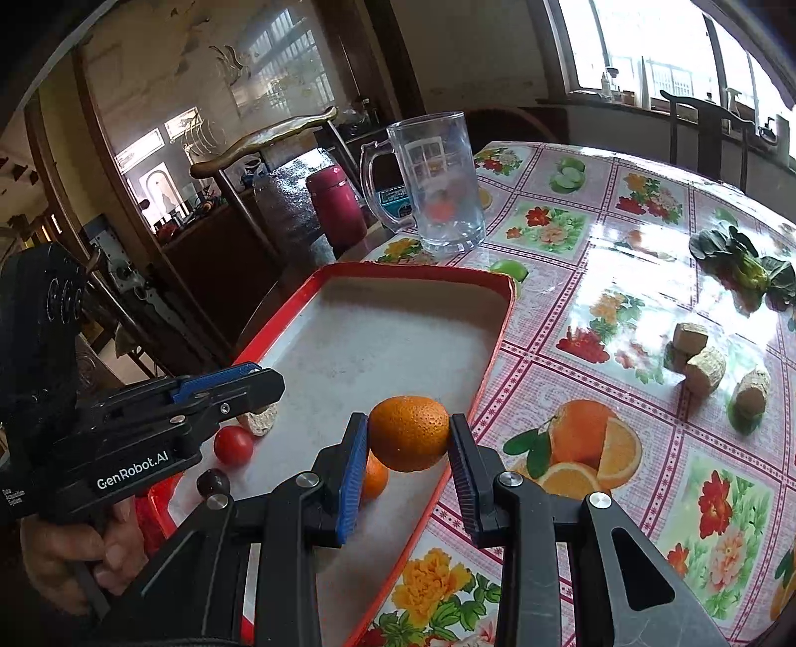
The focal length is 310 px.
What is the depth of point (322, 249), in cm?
51.7
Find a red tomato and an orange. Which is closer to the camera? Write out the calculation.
Red tomato: pixel (233, 446), depth ≈ 18.9 cm
Orange: pixel (407, 427), depth ≈ 10.9 cm
Compare the depths: 10.9 < 18.9
Answer: orange
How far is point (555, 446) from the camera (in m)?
0.159
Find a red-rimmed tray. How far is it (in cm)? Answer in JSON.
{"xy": [366, 333], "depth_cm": 26.7}
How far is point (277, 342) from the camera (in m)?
0.280
